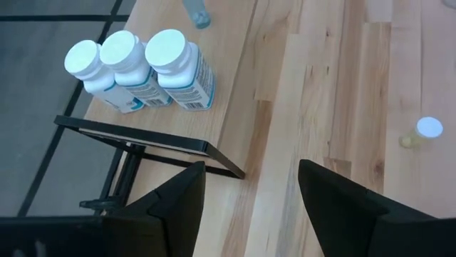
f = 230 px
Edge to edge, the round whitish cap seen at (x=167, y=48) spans 3.9 cm.
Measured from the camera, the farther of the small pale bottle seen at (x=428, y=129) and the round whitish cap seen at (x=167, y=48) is the small pale bottle.
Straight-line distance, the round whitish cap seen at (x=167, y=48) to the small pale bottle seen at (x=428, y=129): 31.5 cm.
